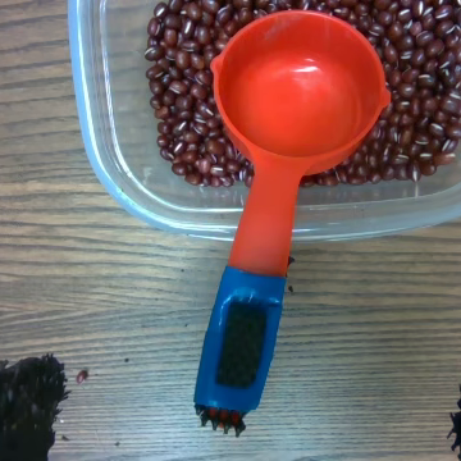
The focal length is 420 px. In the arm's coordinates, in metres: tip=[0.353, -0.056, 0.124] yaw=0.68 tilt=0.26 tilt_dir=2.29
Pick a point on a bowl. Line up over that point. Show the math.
Bowl: pixel (343, 211)
Where the gripper would land: (267, 313)
Gap right in the picture ≈ 0.027 m
Gap up in the picture ≈ 0.031 m
Picture right, in the arm's axes = (cos(yaw), sin(yaw)) = (cos(0.68), sin(0.68)) = (0.778, 0.629)
Picture up, in the arm's axes = (-sin(yaw), cos(yaw)) = (-0.629, 0.778)
Move = gap right × picture right + gap up × picture up = 0.027 × (0.778, 0.629) + 0.031 × (-0.629, 0.778) = (0.002, 0.041) m
New position = tip + move = (0.353, -0.056) + (0.002, 0.041) = (0.355, -0.015) m
Distance to move = √(0.002² + 0.041²) = 0.041 m
Lined up already (within 0.02 m)? 0.041 ≥ 0.02, so no
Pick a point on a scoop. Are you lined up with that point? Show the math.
Scoop: pixel (301, 94)
Where the gripper would land: (267, 313)
Gap right in the picture ≈ 0.013 m
Gap up in the picture ≈ 0.076 m
Picture right, in the arm's axes = (cos(yaw), sin(yaw)) = (cos(0.68), sin(0.68)) = (0.778, 0.629)
Picture up, in the arm's axes = (-sin(yaw), cos(yaw)) = (-0.629, 0.778)
Move = gap right × picture right + gap up × picture up = 0.013 × (0.778, 0.629) + 0.076 × (-0.629, 0.778) = (-0.038, 0.067) m
New position = tip + move = (0.353, -0.056) + (-0.038, 0.067) = (0.315, 0.011) m
Distance to move = √((-0.038)² + 0.067²) = 0.077 m
Lined up (within 0.02 m)? 0.077 ≥ 0.02, so no
